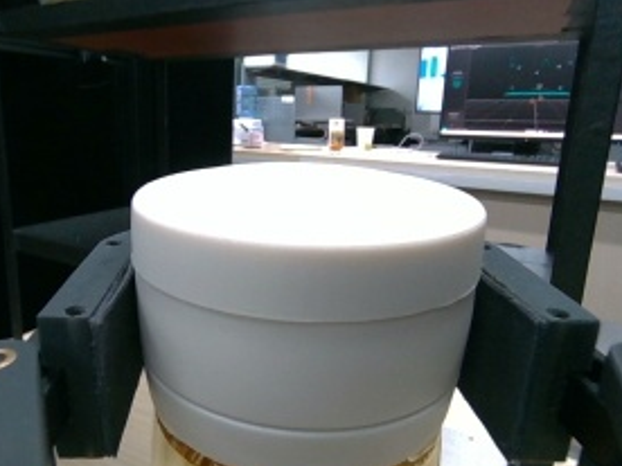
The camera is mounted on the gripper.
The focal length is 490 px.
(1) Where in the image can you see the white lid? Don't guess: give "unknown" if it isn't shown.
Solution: [307, 298]
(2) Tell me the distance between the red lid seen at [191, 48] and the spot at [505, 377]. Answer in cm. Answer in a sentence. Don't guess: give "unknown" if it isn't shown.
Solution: unknown
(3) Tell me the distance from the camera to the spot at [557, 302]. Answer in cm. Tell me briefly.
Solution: Approximately 8.2 cm.
